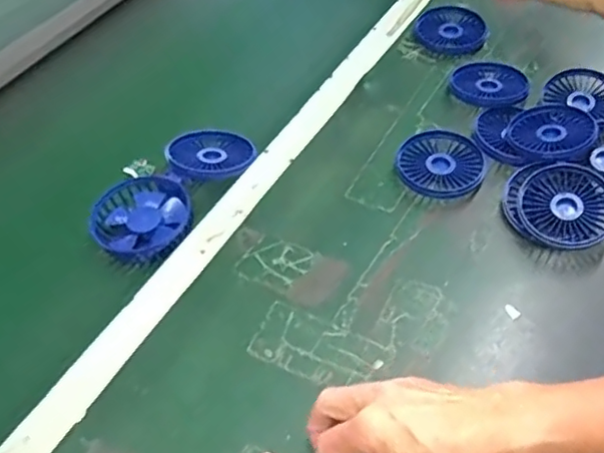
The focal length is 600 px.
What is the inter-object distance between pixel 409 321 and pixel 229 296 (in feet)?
0.506

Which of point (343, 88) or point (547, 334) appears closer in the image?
point (547, 334)

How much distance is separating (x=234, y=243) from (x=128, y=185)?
13.9 cm

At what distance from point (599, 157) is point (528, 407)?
31.0cm

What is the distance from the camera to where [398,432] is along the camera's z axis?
36.4 cm

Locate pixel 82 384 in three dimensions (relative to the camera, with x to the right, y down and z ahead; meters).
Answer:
(-0.165, 0.122, 0.505)

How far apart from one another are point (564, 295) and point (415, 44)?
357mm

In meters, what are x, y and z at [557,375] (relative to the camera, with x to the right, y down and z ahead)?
(0.206, 0.121, 0.458)

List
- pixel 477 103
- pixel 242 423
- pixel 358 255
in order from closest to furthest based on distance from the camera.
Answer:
pixel 242 423 → pixel 358 255 → pixel 477 103

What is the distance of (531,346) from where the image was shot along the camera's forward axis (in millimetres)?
468

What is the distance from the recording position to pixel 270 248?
1.819 ft

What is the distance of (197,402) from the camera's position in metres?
0.481

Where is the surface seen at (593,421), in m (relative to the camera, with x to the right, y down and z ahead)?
(0.177, 0.119, 0.341)

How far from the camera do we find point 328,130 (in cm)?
62.6

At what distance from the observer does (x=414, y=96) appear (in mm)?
647

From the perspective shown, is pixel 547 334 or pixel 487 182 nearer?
pixel 547 334

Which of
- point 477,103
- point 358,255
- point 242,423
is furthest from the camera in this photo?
point 477,103

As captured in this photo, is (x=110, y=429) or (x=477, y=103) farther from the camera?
(x=477, y=103)

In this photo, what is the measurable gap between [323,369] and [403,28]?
0.445 meters

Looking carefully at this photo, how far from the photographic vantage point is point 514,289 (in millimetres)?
496

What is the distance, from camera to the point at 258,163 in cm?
62.5

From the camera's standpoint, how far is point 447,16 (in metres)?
0.715

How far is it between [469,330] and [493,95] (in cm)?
27.1
